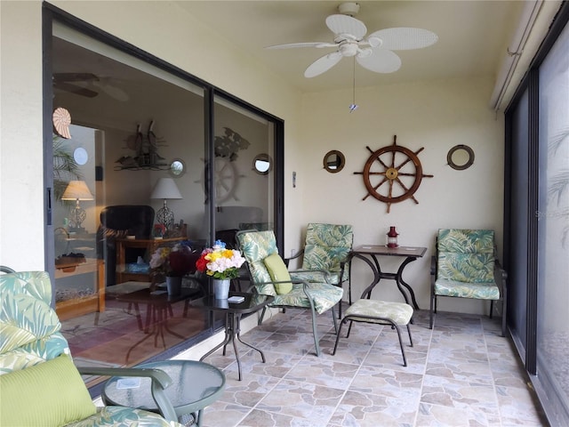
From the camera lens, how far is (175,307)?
321 cm

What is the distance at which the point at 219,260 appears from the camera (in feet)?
9.66

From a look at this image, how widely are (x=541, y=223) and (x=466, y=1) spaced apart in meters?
1.59

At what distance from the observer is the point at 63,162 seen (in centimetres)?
219

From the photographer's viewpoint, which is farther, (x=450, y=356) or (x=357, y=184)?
(x=357, y=184)

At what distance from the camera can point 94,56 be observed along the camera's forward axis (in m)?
2.42

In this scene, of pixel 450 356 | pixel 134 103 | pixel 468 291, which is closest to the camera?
pixel 134 103

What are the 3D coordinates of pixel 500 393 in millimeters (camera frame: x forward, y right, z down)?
(2676, 1369, 1143)

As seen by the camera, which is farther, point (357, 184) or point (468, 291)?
point (357, 184)

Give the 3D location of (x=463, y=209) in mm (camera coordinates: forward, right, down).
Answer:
(4684, 1990, -44)

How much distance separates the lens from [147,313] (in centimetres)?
296

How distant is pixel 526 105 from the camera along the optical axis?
11.1ft

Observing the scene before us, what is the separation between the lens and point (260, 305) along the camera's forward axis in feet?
9.94

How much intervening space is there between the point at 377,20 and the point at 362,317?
2.26m

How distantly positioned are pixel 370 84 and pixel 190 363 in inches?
154

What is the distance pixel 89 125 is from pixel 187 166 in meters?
0.98

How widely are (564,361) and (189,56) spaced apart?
3.08 m

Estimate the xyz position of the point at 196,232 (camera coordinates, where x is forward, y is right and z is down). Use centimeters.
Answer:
(338, -70, 15)

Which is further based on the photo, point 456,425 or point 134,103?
point 134,103

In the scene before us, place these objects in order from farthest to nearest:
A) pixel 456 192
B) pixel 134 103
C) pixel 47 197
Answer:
1. pixel 456 192
2. pixel 134 103
3. pixel 47 197

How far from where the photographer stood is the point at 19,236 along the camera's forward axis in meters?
1.95

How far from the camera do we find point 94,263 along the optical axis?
8.11 ft

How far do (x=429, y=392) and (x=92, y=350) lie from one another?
82.5 inches
